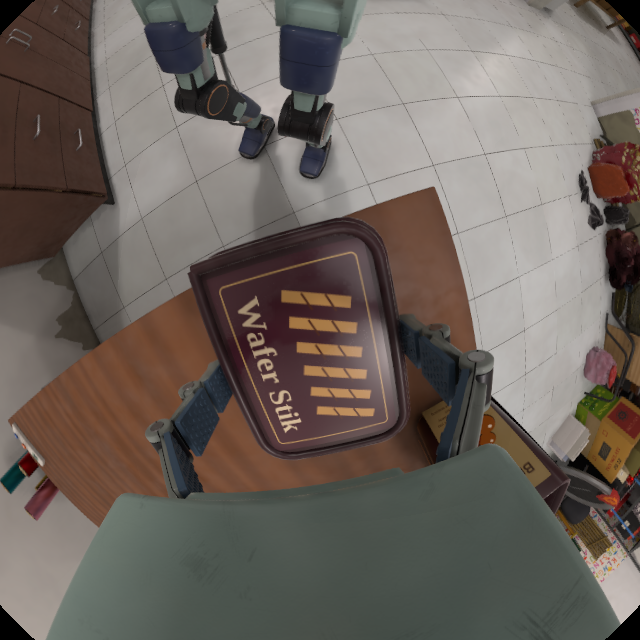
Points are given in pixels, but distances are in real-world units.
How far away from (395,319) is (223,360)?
0.363 feet

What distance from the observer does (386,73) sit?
0.718 m

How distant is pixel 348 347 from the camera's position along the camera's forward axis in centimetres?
15.9

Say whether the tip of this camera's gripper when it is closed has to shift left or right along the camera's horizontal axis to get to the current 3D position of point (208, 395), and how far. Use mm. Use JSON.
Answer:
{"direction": "left", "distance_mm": 64}

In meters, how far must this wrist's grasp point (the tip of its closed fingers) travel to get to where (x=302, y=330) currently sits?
0.024

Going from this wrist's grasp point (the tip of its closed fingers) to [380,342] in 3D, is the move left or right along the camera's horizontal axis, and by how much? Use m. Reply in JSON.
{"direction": "right", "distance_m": 0.043}

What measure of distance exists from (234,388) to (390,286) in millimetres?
119

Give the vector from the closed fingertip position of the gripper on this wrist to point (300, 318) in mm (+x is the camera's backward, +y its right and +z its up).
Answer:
(15, -6, 27)

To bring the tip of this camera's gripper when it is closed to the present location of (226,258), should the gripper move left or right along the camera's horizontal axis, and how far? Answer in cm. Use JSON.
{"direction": "left", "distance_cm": 4.8}

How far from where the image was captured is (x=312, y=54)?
209mm

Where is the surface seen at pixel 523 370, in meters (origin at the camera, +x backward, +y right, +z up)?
(-1.152, 1.178, -0.292)

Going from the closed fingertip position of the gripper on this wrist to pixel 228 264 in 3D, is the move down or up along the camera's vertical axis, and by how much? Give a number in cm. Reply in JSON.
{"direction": "up", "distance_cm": 5.8}

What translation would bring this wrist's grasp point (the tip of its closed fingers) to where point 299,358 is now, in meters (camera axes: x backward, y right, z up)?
(0.008, -0.007, 0.002)

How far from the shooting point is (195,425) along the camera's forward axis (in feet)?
0.383

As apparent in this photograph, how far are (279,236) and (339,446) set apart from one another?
15.4cm

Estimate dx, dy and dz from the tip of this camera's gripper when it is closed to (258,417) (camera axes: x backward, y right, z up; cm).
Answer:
(-0.6, -3.9, -4.4)

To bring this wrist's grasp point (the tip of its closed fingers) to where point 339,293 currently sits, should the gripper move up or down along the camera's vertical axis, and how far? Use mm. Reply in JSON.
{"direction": "up", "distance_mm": 41}

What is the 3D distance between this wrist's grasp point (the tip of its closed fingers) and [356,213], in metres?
0.130

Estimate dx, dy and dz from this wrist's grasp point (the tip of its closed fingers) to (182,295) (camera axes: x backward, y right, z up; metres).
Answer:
(-0.057, -0.128, 0.050)

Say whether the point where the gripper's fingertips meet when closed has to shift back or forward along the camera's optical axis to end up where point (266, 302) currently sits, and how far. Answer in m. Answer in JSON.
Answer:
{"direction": "back", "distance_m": 0.019}
